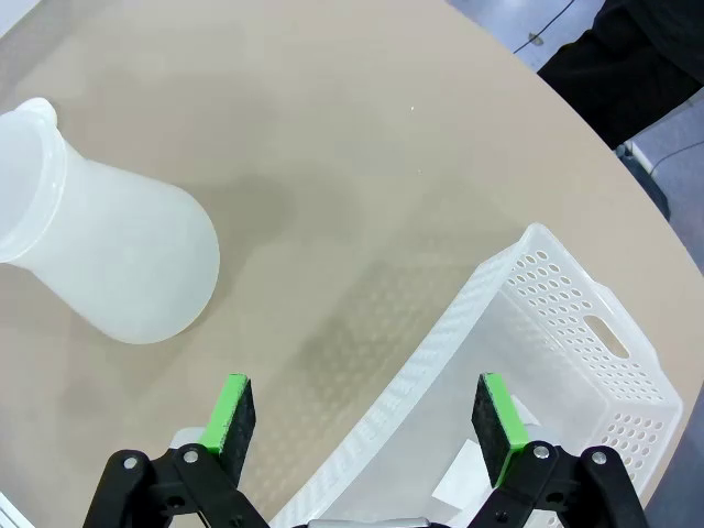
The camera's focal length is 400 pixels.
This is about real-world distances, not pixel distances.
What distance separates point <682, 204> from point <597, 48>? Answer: 116.6 cm.
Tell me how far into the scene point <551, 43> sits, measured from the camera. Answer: 134.9 cm.
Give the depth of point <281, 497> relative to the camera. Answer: 24.0 cm.
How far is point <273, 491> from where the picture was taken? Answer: 23.9 cm.
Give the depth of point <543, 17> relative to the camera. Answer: 137.2 cm.
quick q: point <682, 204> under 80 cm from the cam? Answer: No.
